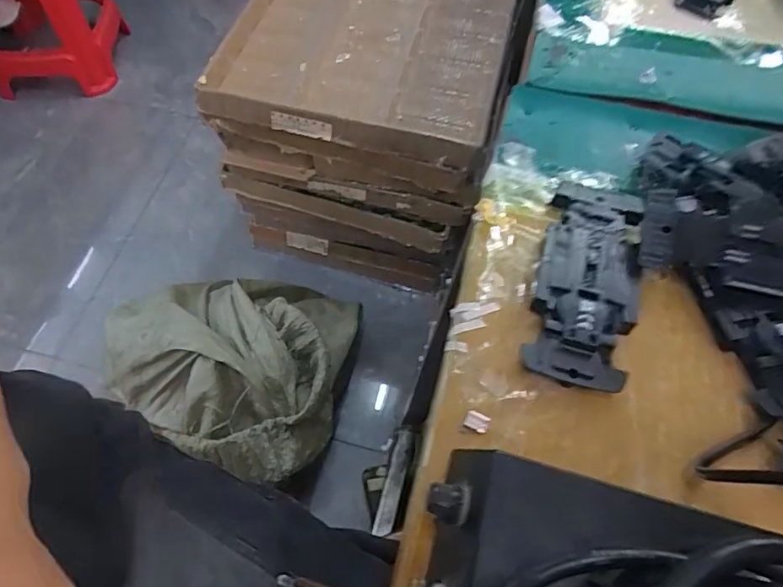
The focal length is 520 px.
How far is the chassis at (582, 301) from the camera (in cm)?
27.0
